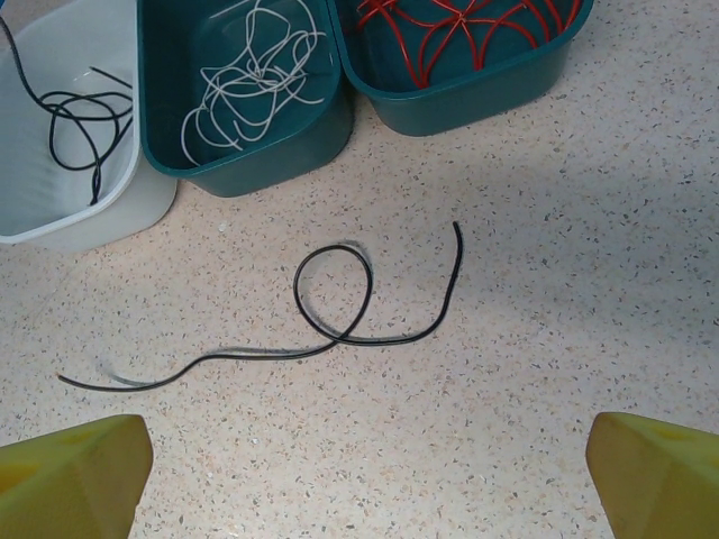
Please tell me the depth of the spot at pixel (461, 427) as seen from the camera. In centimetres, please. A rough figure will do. 27
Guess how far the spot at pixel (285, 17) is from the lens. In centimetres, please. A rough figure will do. 42
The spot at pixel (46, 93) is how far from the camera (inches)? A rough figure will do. 18
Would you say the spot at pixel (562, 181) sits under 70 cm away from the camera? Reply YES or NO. YES.
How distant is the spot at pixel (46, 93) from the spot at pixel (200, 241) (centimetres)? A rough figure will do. 26
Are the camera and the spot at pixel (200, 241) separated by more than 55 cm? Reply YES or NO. NO.
